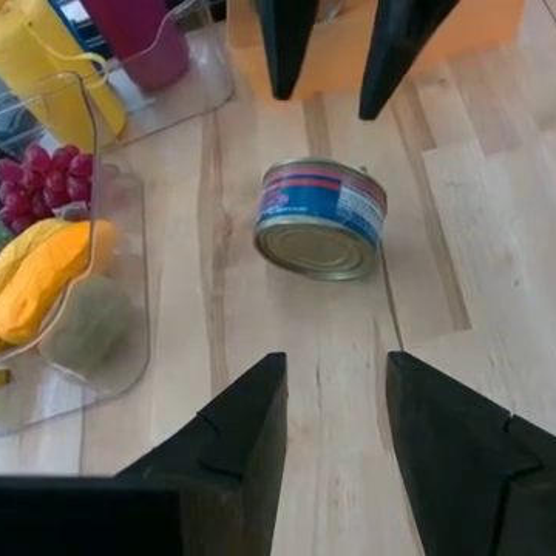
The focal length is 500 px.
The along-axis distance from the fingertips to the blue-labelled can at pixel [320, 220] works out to 18.7 cm.
